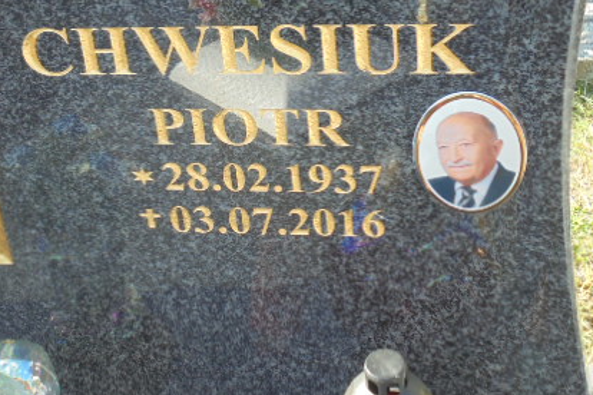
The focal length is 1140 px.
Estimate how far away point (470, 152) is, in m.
0.901
